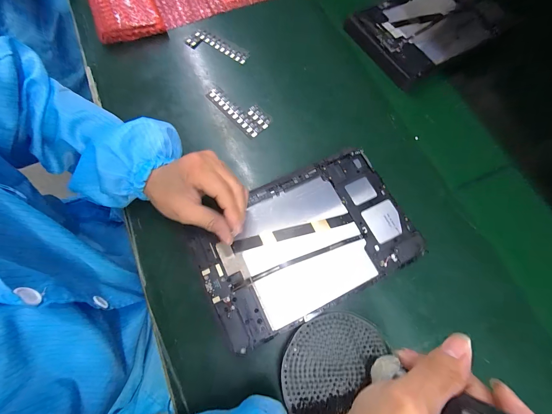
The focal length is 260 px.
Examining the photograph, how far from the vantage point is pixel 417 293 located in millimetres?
310

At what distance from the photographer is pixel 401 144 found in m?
0.374

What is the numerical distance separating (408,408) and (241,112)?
13.96 inches

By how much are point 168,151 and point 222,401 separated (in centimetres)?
26.6

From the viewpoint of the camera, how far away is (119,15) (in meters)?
0.398

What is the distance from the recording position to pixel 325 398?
0.258 m

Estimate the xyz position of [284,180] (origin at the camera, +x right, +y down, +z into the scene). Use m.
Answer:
(0.010, -0.033, 0.325)

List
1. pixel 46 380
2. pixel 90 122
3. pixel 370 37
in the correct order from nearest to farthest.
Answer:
pixel 46 380
pixel 90 122
pixel 370 37

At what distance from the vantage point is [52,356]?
24.3 cm

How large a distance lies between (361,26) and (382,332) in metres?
0.434

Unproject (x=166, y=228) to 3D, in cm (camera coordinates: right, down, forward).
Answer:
(-13.0, 2.6, 31.3)

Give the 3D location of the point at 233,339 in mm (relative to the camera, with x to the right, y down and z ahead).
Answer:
(-43, 135, 267)

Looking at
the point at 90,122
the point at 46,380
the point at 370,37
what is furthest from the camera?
the point at 370,37

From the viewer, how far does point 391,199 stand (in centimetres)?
32.0

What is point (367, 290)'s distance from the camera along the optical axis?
11.23 inches

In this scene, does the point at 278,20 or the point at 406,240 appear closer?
the point at 406,240

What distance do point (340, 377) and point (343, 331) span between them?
0.042 meters

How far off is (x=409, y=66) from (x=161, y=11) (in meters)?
0.395

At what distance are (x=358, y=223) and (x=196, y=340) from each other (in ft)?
0.725

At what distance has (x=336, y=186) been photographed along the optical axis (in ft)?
1.062

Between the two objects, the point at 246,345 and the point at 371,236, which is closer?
the point at 246,345

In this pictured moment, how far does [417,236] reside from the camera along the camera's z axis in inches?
11.77

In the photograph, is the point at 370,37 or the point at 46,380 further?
the point at 370,37
